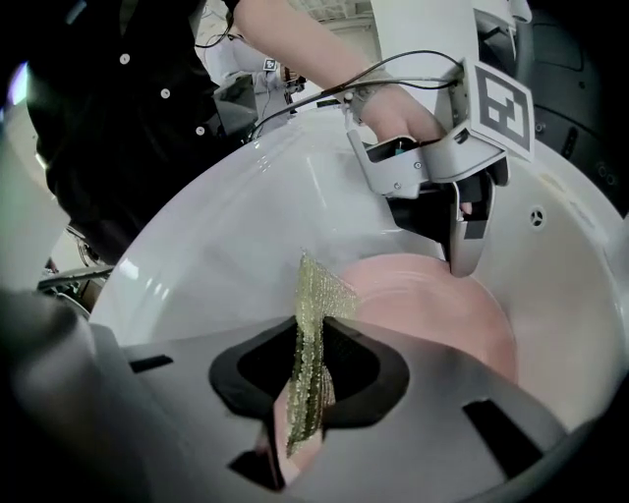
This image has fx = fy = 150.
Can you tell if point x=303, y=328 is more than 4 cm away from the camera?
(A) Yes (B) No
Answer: (A) Yes
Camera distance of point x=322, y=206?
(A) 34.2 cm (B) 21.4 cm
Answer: (B) 21.4 cm
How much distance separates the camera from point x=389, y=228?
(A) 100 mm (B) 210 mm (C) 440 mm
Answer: (B) 210 mm
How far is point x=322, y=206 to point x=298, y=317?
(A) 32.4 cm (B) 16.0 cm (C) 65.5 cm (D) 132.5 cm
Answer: (B) 16.0 cm
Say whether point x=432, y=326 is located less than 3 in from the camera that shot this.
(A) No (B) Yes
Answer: (A) No
